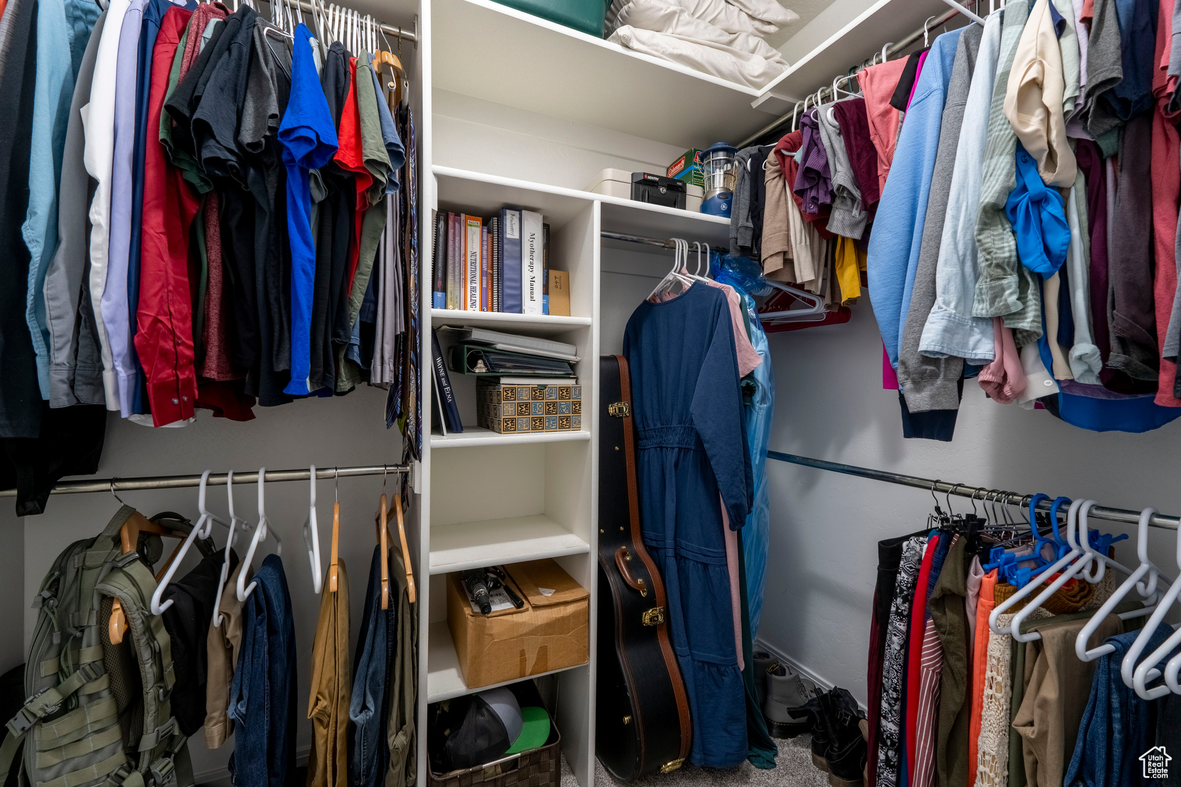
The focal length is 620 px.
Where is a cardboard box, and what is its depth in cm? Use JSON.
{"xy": [521, 628], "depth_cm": 148.5}
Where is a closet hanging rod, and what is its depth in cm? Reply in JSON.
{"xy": [647, 241], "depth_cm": 177.7}
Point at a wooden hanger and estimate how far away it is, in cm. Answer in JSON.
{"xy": [404, 545], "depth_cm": 130.3}
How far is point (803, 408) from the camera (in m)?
2.087
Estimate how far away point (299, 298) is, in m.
1.174
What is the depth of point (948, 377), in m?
1.148
